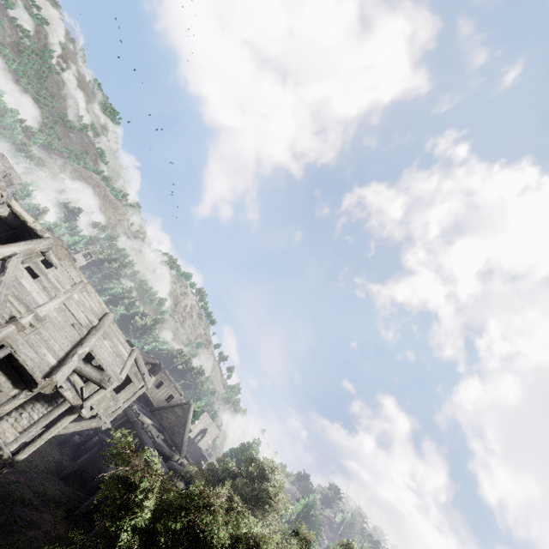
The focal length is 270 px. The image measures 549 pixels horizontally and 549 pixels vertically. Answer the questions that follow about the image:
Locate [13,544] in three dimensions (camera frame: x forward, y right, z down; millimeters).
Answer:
(11930, -11352, 11725)

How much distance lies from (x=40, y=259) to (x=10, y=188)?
68826mm

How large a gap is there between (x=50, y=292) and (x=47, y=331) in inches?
80.8

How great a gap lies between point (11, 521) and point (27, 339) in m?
10.7

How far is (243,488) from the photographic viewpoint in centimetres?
1478

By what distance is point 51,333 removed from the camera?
10.5 m

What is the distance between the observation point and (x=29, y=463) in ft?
57.0

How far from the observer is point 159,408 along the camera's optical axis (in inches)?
1020

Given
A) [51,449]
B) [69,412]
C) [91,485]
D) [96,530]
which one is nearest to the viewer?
[69,412]

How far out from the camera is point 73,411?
12.1 meters

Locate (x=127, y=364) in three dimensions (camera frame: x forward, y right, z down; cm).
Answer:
(1423, -762, 465)

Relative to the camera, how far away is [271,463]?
1625 centimetres

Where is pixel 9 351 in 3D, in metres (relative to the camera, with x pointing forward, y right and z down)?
(8.53, -8.22, 2.39)

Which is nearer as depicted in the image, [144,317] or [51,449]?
[51,449]

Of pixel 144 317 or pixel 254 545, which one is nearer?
pixel 254 545

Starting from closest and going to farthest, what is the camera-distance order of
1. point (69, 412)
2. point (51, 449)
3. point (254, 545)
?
point (254, 545), point (69, 412), point (51, 449)

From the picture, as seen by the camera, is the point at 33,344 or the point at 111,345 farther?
the point at 111,345

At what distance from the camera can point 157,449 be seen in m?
18.6

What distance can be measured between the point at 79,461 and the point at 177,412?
7.31 meters

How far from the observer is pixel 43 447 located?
64.3 ft

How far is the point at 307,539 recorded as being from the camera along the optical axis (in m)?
9.50

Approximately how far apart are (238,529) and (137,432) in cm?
1472

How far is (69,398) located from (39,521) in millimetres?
7830
